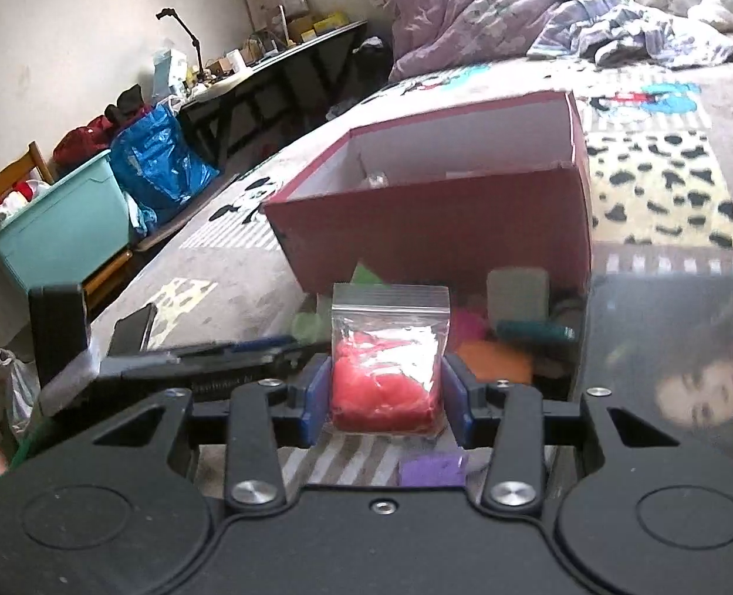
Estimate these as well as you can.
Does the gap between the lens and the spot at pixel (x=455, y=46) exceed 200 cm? No
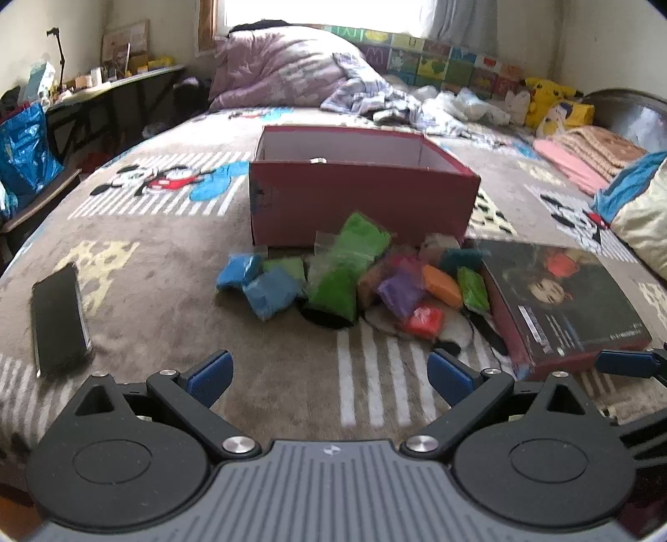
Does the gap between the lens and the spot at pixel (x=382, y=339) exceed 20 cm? Yes
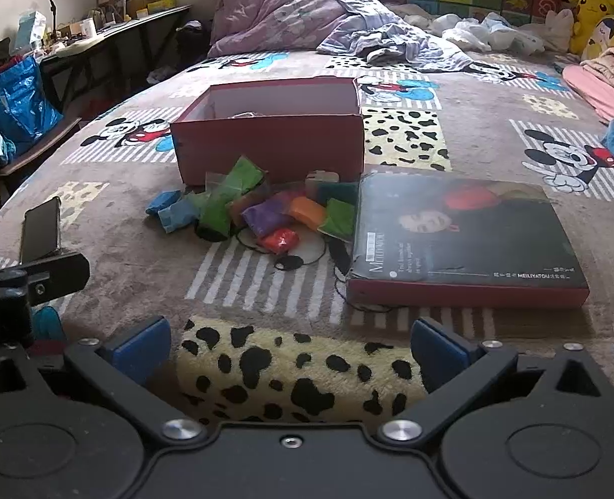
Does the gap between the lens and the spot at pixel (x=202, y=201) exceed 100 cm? No
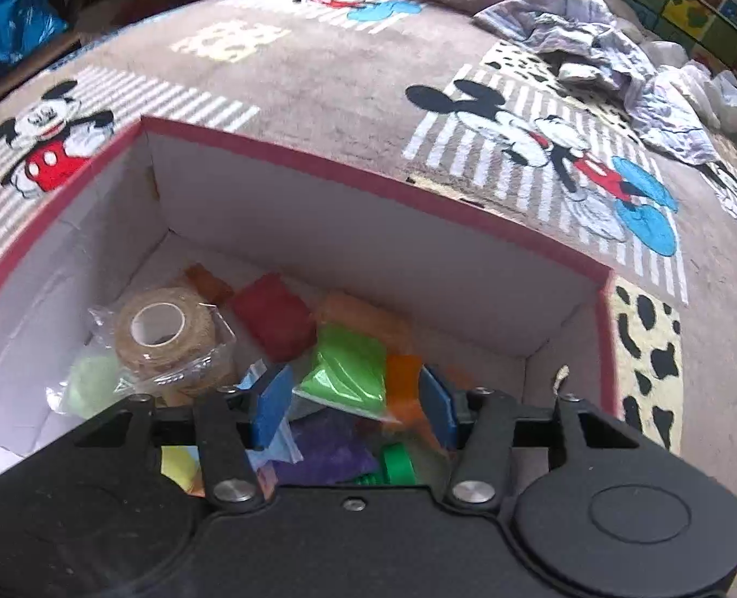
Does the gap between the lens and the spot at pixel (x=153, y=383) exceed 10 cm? Yes
